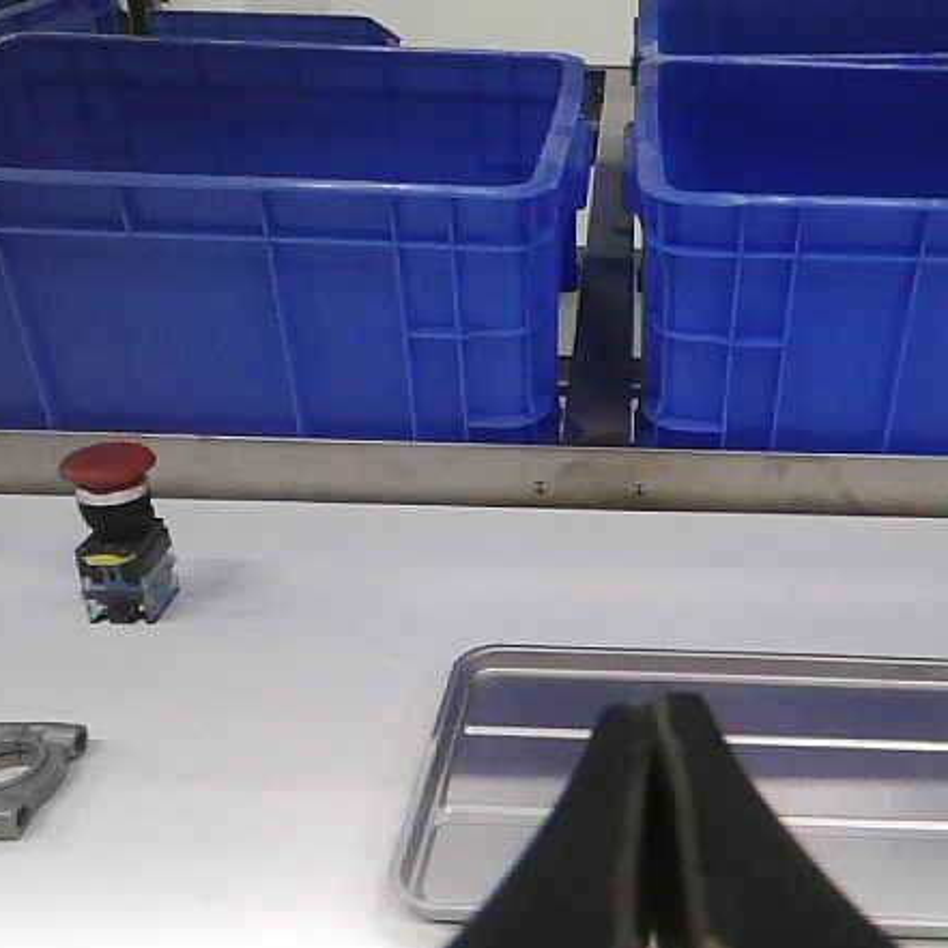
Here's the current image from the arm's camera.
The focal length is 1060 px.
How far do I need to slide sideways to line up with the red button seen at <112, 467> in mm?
left by 230

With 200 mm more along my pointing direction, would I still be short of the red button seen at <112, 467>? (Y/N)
Y

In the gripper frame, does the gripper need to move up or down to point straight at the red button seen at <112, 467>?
down

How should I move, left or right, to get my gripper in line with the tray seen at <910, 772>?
right

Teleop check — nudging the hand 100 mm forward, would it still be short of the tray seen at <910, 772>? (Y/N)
Y

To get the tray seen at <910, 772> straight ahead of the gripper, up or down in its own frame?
down

